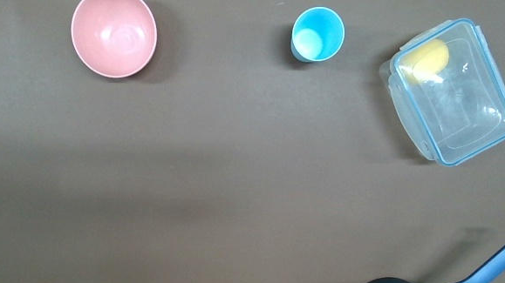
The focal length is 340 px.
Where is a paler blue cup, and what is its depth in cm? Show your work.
Pixel: (318, 30)
Edge pixels: (317, 7), (317, 61)
Apparent size = 61 − 7 = 54 px
Real size ≈ 8.2 cm
Distance from the camera = focal length × real size / apparent size = 340 × 8.2 / 54 = 51.6 cm
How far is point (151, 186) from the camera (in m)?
0.616
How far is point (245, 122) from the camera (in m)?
0.593
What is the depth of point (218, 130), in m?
0.596
